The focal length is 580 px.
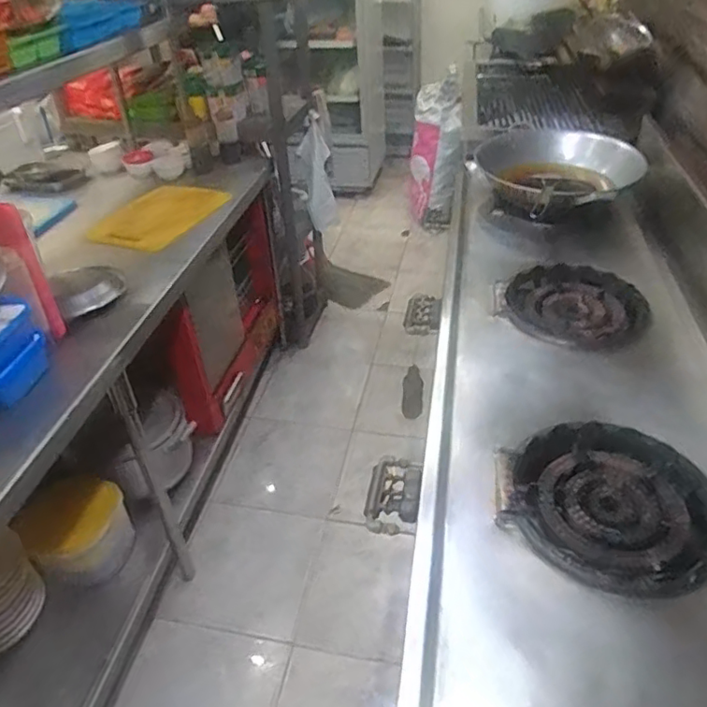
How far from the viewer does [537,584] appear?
845 mm

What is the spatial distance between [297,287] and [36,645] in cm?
149.4

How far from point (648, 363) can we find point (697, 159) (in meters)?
0.768

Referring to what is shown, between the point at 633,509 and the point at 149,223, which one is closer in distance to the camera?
the point at 633,509

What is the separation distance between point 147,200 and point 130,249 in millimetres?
235

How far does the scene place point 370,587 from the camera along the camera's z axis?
5.450ft

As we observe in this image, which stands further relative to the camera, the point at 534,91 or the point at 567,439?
the point at 534,91

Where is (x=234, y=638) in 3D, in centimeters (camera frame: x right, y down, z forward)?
(-31.7, 75.7, 155.1)

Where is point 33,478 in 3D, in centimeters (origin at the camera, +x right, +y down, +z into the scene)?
(-54.6, 21.3, 99.5)

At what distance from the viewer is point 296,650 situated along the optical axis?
1527 mm

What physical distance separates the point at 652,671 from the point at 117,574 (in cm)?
122.3

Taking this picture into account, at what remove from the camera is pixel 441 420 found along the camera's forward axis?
109.5cm

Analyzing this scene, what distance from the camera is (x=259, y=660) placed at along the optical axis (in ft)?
4.923

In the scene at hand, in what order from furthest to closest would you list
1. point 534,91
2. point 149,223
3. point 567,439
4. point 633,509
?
point 534,91 > point 149,223 > point 567,439 > point 633,509

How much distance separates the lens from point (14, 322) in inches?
40.01

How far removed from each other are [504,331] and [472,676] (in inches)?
30.28

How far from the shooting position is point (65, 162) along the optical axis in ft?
6.396

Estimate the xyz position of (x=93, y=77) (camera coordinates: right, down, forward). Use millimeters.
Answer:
(-910, -966, 2039)

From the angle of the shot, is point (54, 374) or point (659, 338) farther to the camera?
point (659, 338)

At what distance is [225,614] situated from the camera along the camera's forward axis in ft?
5.249

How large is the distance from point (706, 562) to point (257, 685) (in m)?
1.098

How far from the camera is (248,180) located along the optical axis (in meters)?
1.944

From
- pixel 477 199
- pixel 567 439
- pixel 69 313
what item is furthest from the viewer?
pixel 477 199
